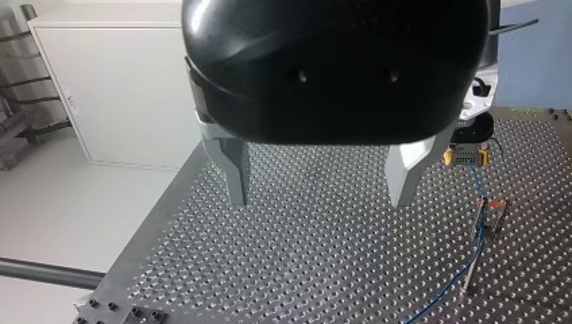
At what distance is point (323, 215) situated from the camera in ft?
2.35

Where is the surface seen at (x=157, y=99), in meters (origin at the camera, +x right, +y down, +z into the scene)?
(-0.569, -0.322, 1.752)

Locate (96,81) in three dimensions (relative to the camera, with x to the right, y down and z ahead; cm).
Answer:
(-82.5, -39.5, 174.8)

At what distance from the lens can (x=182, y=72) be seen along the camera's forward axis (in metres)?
1.65

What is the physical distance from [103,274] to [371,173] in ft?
1.68

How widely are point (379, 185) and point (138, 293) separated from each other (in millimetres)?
454

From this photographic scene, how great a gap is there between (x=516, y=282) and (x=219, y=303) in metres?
0.42

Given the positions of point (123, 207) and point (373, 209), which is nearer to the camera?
point (373, 209)

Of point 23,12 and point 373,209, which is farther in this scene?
point 23,12

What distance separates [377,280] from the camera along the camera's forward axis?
23.67 inches

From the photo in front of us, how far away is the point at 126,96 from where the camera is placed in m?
1.77

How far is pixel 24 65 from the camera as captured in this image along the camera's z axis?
2020 mm

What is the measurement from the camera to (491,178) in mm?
772

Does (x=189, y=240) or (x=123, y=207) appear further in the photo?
(x=123, y=207)

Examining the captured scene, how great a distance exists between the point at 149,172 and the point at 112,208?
27.4cm

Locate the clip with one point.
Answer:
(490, 208)

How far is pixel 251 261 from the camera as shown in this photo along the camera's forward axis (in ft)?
2.11

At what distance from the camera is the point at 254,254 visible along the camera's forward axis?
65.3 centimetres
